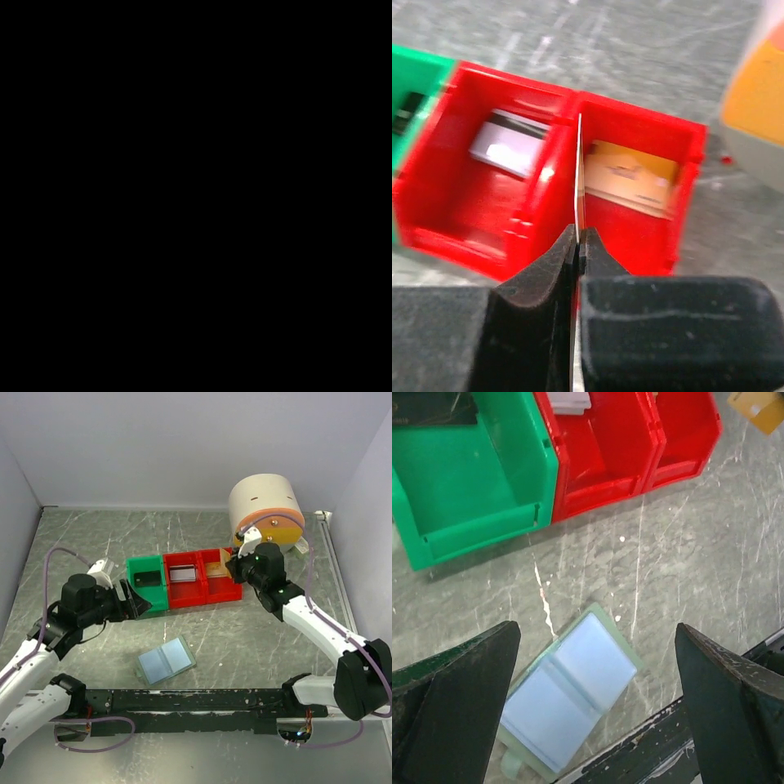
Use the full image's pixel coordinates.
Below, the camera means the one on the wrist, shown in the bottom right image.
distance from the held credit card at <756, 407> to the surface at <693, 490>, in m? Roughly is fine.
Approximately 0.18 m.

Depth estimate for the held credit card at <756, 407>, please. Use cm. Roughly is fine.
Approximately 28 cm.

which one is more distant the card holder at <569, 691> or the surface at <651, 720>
The surface at <651, 720>.

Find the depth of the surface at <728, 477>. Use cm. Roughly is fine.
Approximately 51 cm.

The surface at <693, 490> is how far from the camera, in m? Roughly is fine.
Approximately 0.46 m.

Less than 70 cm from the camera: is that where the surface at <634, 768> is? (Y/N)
Y.

